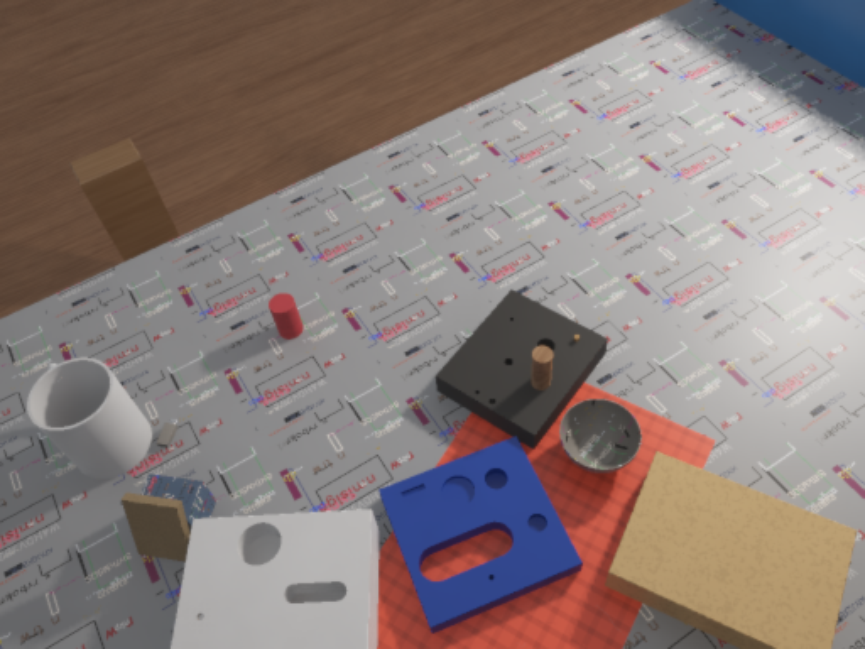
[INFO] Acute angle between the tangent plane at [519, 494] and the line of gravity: 90 deg
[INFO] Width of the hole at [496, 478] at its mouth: 0.02m
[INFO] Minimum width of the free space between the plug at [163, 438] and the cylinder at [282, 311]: 0.15m
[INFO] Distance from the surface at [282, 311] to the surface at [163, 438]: 0.19m
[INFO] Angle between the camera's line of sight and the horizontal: 52 deg
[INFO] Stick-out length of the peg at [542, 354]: 0.05m
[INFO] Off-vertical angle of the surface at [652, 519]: 90 deg
